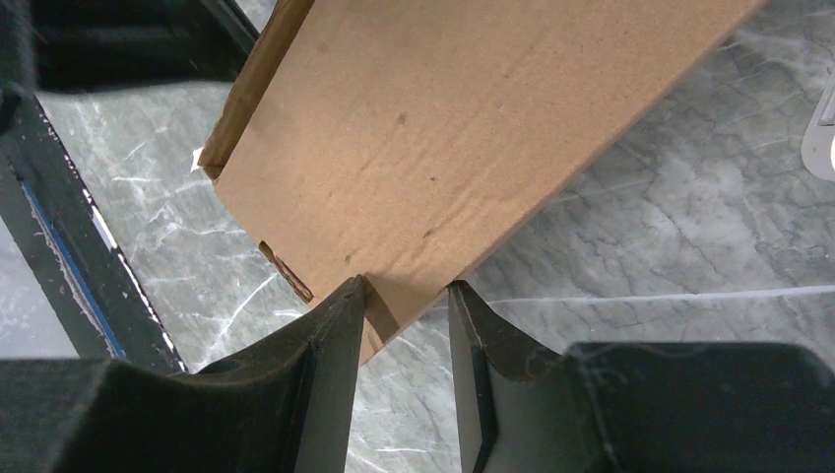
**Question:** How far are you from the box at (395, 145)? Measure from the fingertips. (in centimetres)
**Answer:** Something like 5.0 centimeters.

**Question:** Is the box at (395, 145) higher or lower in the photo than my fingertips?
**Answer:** The box at (395, 145) is higher in the photo.

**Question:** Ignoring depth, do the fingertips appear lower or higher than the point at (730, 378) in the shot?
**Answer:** In the shot, the fingertips appear higher than the point at (730, 378).

